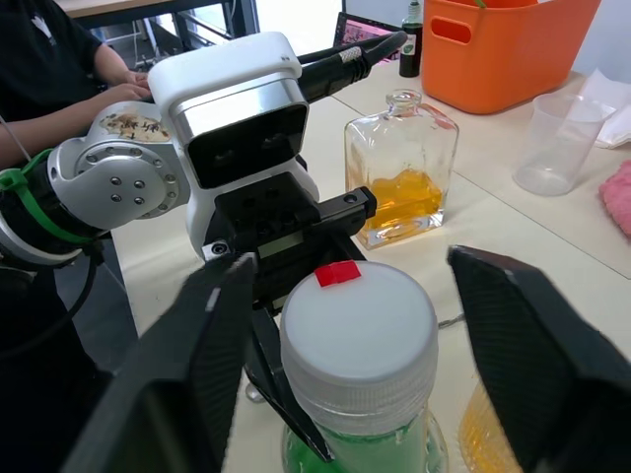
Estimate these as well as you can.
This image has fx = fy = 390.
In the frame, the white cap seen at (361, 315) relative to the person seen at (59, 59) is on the right.
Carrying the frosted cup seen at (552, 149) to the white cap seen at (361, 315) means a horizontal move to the left in the frame.
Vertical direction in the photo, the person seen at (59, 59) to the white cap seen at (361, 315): down.
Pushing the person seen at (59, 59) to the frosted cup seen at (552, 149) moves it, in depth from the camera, closer
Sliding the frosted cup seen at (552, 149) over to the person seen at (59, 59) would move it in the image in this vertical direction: up.
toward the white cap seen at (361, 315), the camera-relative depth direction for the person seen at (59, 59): closer
